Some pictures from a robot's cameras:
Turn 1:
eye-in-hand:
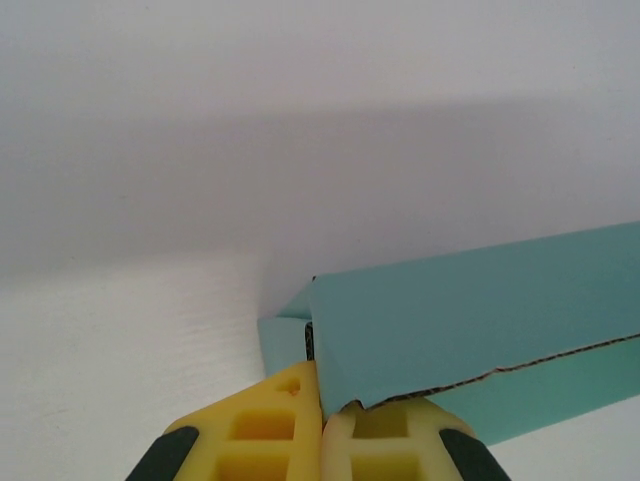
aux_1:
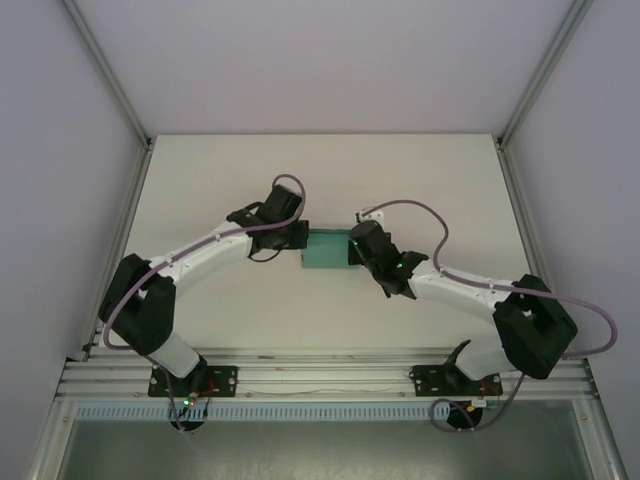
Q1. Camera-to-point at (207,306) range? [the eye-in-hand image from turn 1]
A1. Approximately 18.2 cm

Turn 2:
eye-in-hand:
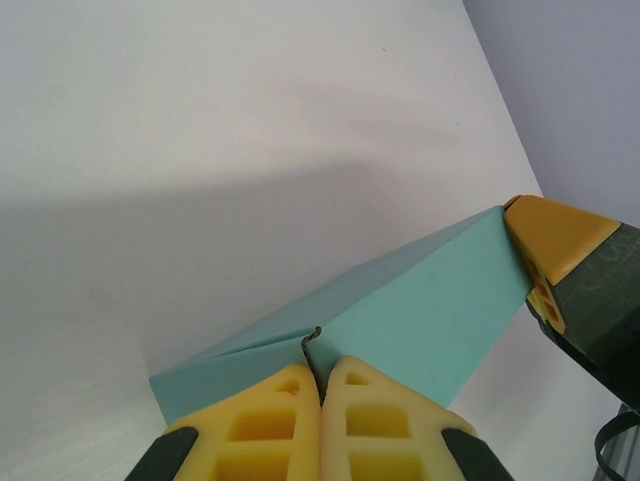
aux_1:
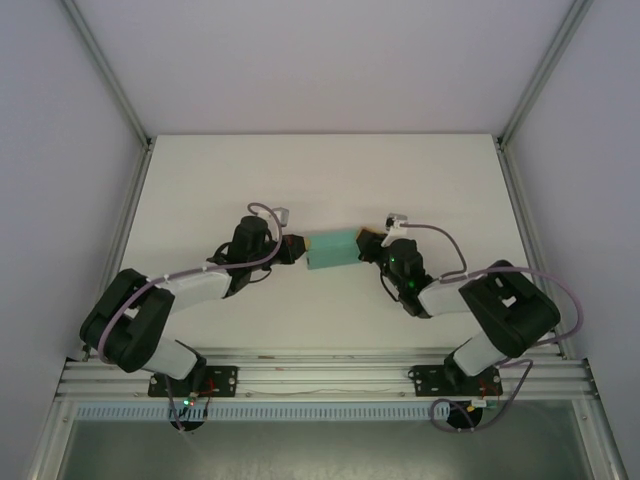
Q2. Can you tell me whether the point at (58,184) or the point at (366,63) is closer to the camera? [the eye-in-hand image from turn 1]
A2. The point at (58,184)

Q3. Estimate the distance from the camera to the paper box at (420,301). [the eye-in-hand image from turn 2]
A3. Approximately 12.6 cm

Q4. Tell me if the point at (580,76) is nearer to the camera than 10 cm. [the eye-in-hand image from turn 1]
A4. No

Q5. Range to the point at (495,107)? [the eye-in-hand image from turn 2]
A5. Approximately 50.4 cm

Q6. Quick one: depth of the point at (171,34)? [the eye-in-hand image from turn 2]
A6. Approximately 20.4 cm

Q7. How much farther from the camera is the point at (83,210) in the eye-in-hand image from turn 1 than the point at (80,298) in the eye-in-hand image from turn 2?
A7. 2.7 cm

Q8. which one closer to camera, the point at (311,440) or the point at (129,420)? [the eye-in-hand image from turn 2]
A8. The point at (311,440)

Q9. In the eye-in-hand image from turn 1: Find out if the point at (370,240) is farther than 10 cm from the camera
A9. Yes

